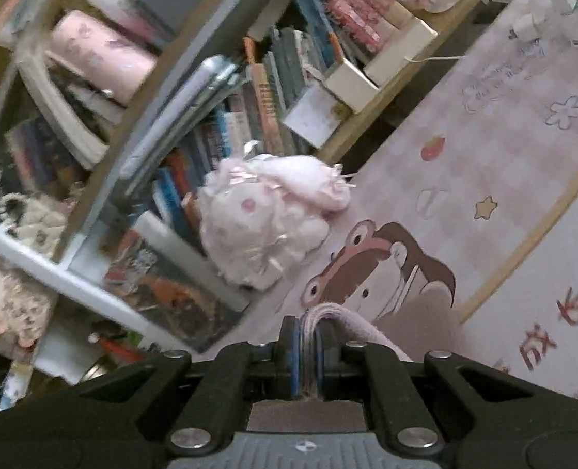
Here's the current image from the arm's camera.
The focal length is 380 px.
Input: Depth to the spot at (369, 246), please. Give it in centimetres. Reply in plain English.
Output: The depth is 44.5 centimetres.
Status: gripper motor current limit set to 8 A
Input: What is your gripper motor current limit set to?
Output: My gripper motor current limit is set to 8 A.
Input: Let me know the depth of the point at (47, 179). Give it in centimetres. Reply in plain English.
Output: About 59.4 centimetres.
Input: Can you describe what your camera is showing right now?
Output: I see a tilted view of shelves with books, a fluffy pale plush toy, and a light surface with a cartoon character and small star and flower shapes, with my dark gripper at the bottom.
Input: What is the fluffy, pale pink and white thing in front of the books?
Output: It looks like a fluffy plush toy.
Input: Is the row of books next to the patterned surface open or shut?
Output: Shut
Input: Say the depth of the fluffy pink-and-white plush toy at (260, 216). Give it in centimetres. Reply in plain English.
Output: Its depth is about 50.8 centimetres.
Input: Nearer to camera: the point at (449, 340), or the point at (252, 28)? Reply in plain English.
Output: It's the point at (449, 340).
